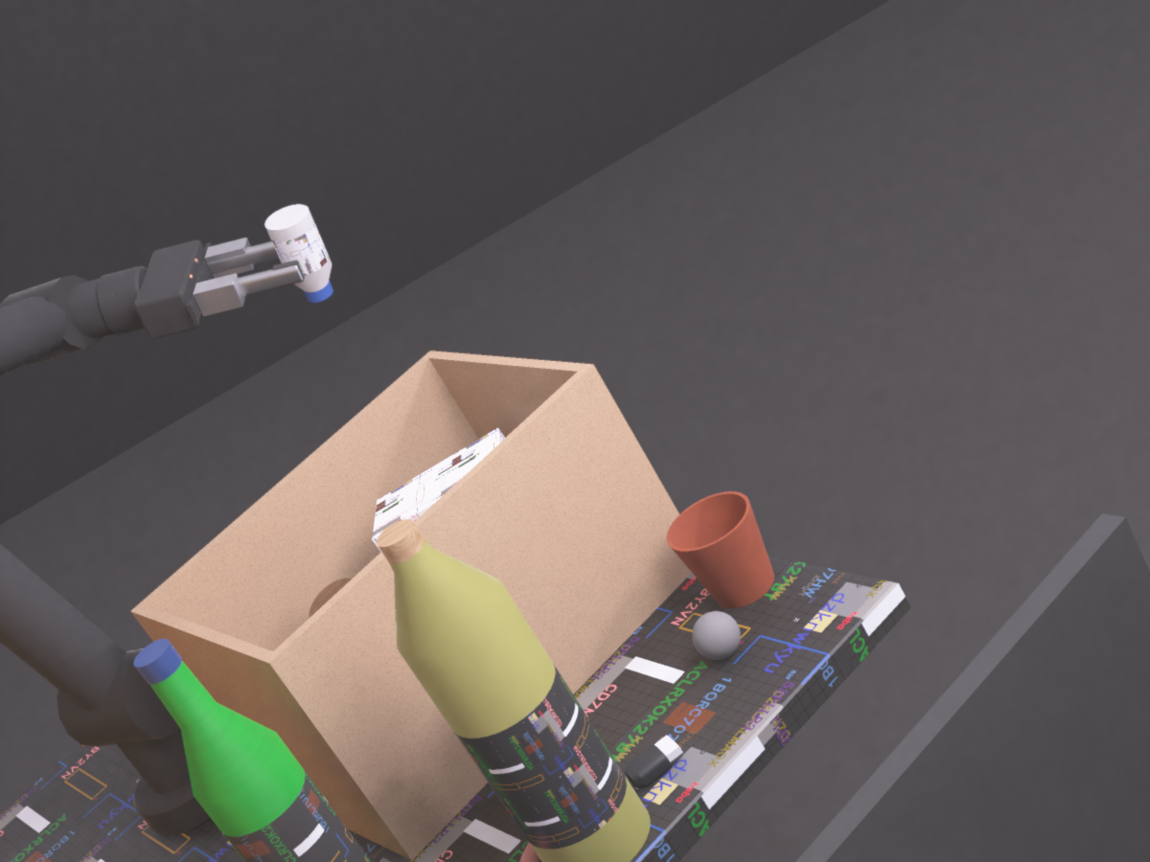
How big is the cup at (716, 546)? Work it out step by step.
True size ≈ 10.0 cm
Opposite edges: (700, 500), (738, 607)
Size in the image = √((738 − 700)² + (607 − 500)²) = 114 px
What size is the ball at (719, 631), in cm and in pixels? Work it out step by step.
True size ≈ 3.8 cm
Opposite edges: (699, 652), (732, 619)
Size in the image = √((732 − 699)² + (652 − 619)²) = 47 px
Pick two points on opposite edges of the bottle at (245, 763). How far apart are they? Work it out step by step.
True size ≈ 7.4 cm
Opposite edges: (197, 799), (280, 738)
Size in the image = √((280 − 197)² + (799 − 738)²) = 103 px
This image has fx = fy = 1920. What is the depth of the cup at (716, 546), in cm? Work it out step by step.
Depth = focal length × true size ÷ size in the image = 1920 × 10.0 ÷ 114 = 168.4 cm
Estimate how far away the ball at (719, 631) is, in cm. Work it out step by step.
Depth = focal length × true size ÷ size in the image = 1920 × 3.8 ÷ 47 = 155.2 cm
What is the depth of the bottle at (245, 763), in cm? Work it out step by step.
Depth = focal length × true size ÷ size in the image = 1920 × 7.4 ÷ 103 = 137.9 cm
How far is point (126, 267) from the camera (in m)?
4.497
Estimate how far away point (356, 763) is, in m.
1.524
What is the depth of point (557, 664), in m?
1.635
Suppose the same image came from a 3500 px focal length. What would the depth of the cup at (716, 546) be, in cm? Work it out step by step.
Depth = focal length × true size ÷ size in the image = 3500 × 10.0 ÷ 114 = 307.0 cm
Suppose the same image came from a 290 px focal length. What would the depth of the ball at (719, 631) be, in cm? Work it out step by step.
Depth = focal length × true size ÷ size in the image = 290 × 3.8 ÷ 47 = 23.4 cm
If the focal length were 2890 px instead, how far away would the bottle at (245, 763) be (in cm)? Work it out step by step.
Depth = focal length × true size ÷ size in the image = 2890 × 7.4 ÷ 103 = 207.6 cm
